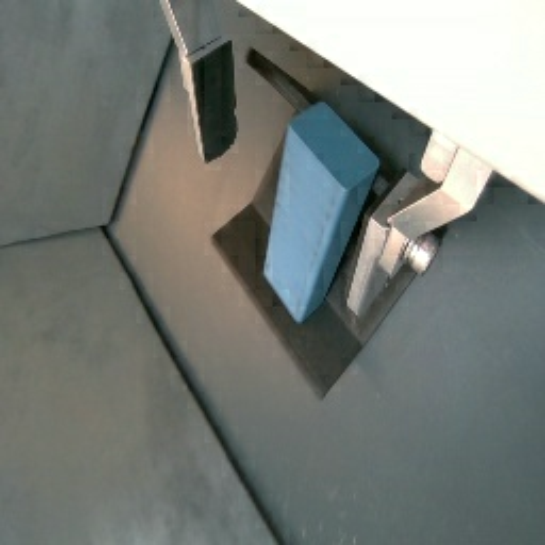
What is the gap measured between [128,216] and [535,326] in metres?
0.357

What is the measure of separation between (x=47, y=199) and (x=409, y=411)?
383mm

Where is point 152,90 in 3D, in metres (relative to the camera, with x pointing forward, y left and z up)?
(0.322, 0.111, 0.133)

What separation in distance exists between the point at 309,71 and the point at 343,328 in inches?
5.55

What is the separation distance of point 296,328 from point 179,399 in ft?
0.489

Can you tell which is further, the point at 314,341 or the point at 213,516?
the point at 213,516

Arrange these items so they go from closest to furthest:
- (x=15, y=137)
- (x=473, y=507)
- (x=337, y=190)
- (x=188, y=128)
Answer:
(x=337, y=190) < (x=473, y=507) < (x=188, y=128) < (x=15, y=137)

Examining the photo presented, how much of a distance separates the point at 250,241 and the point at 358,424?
0.422ft

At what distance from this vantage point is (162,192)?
0.332m

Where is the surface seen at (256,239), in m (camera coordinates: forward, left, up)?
(0.254, 0.008, 0.019)

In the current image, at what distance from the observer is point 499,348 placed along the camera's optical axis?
0.624 feet

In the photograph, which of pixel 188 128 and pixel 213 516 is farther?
pixel 188 128

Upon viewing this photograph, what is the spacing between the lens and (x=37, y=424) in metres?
0.309

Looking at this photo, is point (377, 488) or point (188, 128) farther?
point (188, 128)

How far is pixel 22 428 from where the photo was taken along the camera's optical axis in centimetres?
30.8

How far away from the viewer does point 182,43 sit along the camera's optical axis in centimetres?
13.5

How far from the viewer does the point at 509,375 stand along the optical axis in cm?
18.8

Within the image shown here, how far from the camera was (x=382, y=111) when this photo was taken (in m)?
0.215

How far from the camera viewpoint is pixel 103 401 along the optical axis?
1.035 feet

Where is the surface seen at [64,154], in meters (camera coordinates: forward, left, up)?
(0.340, 0.208, 0.091)

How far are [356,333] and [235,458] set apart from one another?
156 mm

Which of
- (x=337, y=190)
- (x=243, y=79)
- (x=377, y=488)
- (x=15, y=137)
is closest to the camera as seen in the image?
(x=337, y=190)

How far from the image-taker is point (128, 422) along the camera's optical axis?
0.309 meters
